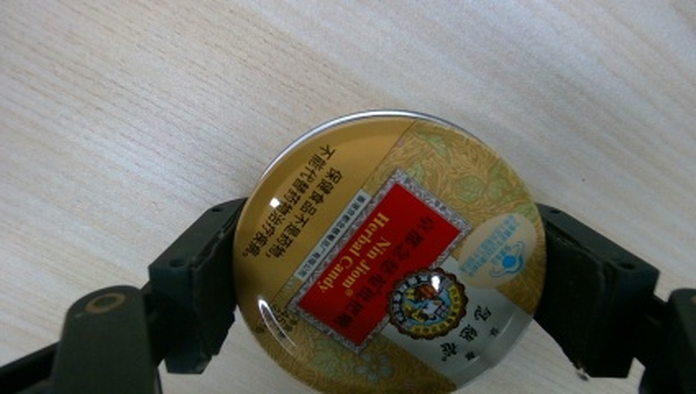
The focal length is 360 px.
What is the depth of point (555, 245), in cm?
7.3
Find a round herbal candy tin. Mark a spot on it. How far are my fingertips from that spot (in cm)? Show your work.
Where the fingertips would meet: pixel (375, 217), depth ≈ 11.2 cm
Round herbal candy tin: pixel (389, 250), depth ≈ 6.8 cm
Ahead = object depth − fingertip depth = 6.8 − 11.2 = -4.4 cm
Right of the fingertips ≈ -0.1 cm
Down from the fingertips ≈ 0.4 cm
Straight-line distance = √(ahead² + right² + down²) = √((-4.4)² + (-0.1)² + 0.4²) = 4.4 cm
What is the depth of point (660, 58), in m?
0.089
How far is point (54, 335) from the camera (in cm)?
11.0
